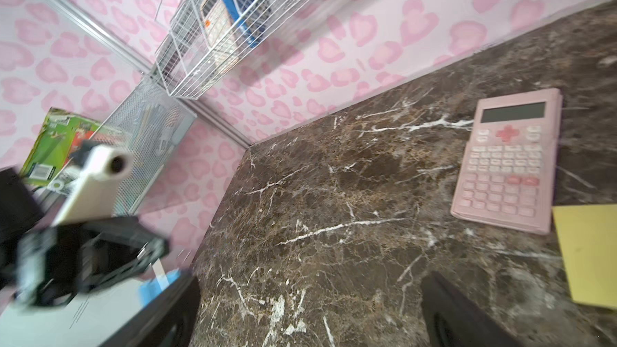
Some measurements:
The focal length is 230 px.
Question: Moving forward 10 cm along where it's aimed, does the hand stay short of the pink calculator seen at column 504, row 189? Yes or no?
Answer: Yes

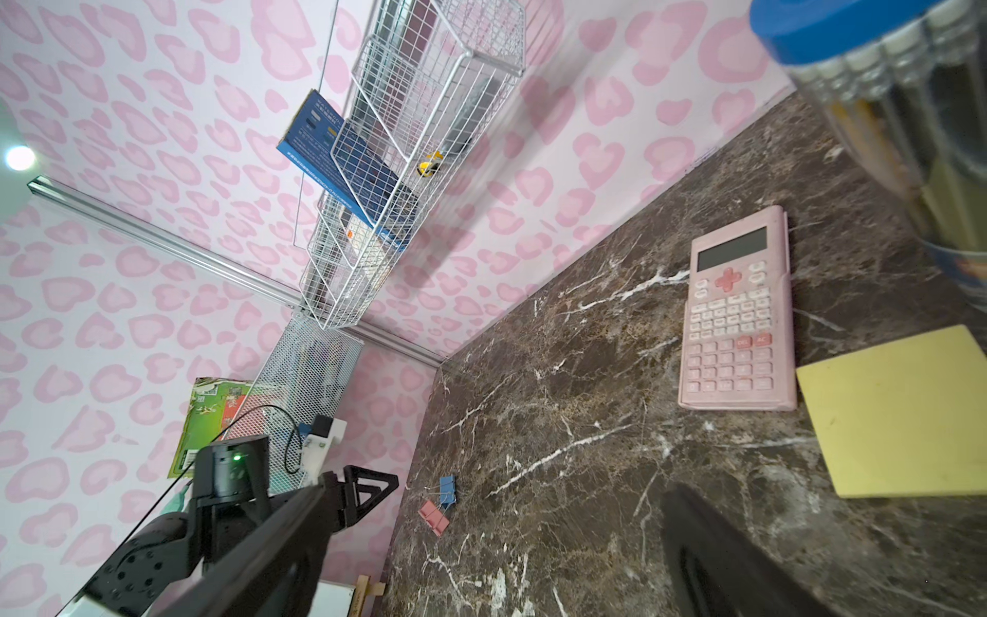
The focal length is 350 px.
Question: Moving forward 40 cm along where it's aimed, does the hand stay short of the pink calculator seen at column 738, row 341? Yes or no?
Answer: No

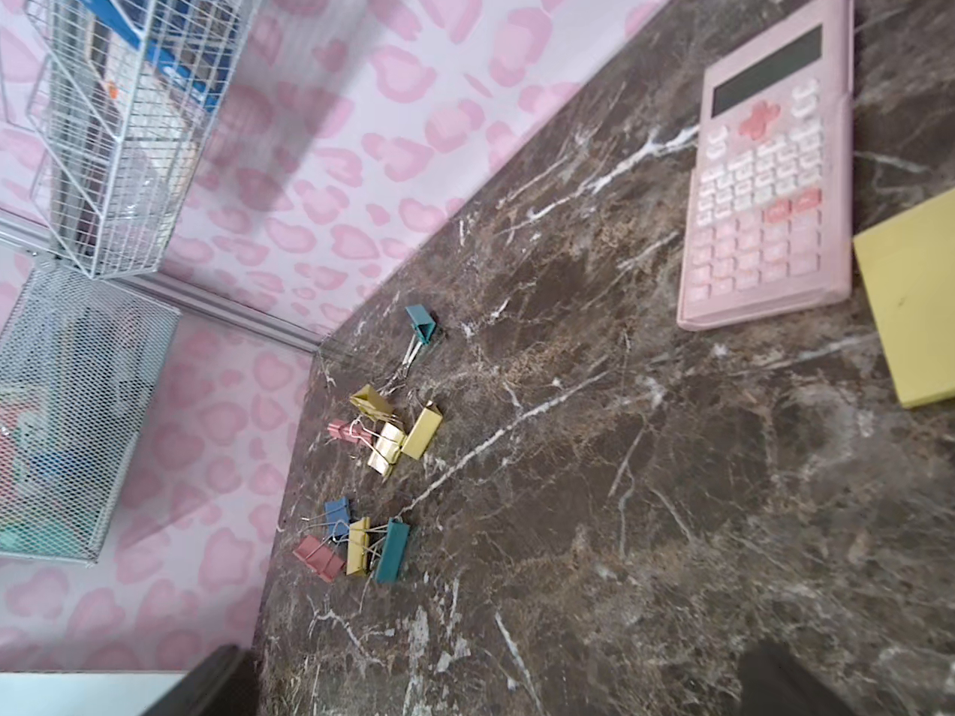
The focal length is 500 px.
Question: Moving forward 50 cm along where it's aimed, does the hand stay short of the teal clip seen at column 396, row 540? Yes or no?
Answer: No

